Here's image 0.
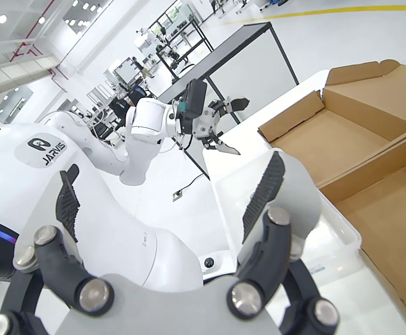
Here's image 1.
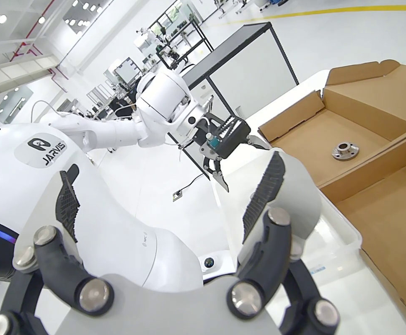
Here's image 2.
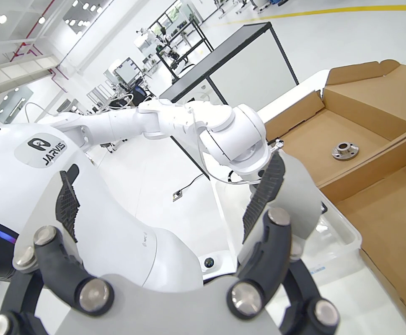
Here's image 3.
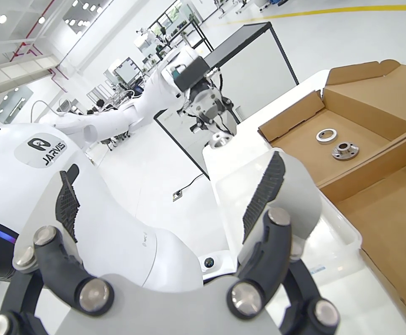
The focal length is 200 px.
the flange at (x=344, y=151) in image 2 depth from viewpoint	1.7 ft
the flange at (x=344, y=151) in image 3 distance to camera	1.7 ft
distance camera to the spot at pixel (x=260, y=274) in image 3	0.2 ft
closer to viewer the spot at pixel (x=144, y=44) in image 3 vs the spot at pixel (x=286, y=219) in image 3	the spot at pixel (x=286, y=219) in image 3
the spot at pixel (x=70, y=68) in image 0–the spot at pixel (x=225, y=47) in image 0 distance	20.3 ft
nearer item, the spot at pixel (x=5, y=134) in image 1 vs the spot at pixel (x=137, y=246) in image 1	the spot at pixel (x=5, y=134) in image 1
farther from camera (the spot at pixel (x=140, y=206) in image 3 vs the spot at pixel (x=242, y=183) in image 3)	the spot at pixel (x=140, y=206) in image 3
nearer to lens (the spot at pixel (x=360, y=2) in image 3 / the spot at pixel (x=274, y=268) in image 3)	the spot at pixel (x=274, y=268) in image 3
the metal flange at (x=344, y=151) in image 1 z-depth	1.7 ft
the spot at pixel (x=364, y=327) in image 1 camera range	1.0 ft
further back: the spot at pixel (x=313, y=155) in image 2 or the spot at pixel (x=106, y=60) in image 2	the spot at pixel (x=106, y=60) in image 2
